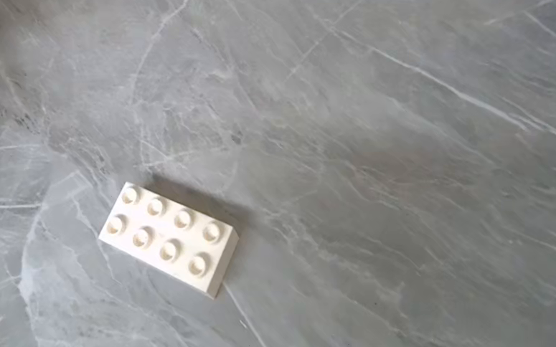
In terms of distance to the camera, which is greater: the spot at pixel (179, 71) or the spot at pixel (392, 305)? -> spot at pixel (179, 71)
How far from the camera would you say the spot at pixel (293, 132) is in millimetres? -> 275
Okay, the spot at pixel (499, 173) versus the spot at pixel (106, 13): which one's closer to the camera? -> spot at pixel (499, 173)
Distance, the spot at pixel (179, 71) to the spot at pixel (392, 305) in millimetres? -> 170
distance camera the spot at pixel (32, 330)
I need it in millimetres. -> 245
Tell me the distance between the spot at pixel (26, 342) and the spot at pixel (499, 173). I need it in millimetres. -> 250
